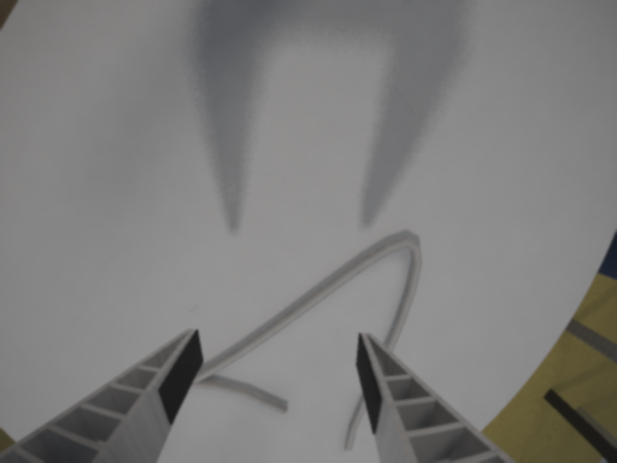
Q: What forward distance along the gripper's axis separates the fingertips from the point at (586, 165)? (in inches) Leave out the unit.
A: 2.3
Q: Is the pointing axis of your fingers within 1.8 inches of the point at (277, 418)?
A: Nope.
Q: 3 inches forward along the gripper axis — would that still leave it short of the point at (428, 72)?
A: Nope.
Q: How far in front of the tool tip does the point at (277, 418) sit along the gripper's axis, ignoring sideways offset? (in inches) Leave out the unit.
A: 1.9
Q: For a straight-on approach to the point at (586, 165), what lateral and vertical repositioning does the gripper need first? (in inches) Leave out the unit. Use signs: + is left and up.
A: -8.2, 3.1
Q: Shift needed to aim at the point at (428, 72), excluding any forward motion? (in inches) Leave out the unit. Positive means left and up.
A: -2.9, 4.5
